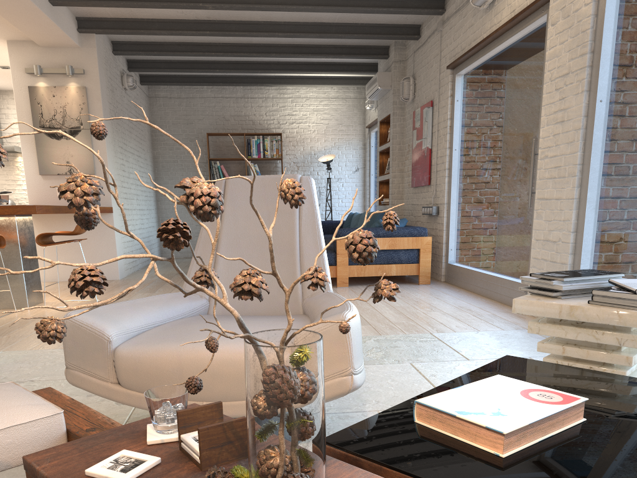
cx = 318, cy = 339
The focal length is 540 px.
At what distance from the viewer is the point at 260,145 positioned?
9770 mm

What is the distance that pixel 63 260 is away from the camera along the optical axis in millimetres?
6919

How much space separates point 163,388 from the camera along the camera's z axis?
3.83ft

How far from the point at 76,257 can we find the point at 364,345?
4.96m

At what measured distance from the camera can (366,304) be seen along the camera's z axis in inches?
194

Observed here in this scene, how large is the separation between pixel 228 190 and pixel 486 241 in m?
3.54

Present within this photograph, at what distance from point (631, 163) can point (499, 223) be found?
177 cm

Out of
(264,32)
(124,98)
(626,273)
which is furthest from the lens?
(124,98)

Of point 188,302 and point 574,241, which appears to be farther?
point 574,241

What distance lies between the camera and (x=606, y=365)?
2.04m

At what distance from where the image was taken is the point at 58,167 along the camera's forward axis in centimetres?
664

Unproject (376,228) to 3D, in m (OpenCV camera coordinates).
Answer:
(0.64, -1.24, 5.99)

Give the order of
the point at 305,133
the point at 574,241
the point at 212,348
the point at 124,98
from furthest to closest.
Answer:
the point at 305,133
the point at 124,98
the point at 574,241
the point at 212,348

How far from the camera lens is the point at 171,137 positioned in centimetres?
75

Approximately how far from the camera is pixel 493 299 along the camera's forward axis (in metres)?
5.04

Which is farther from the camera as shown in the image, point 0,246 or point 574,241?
point 0,246

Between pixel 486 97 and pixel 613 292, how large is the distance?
3981mm

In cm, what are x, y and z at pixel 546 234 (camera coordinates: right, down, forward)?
(169, -78, 402)

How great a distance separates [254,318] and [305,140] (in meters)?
8.73

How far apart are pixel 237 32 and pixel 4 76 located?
3918 millimetres

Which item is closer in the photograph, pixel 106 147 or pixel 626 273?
pixel 626 273

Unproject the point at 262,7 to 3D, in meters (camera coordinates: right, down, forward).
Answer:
(-0.58, -3.46, 5.65)

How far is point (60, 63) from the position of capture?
21.0 ft
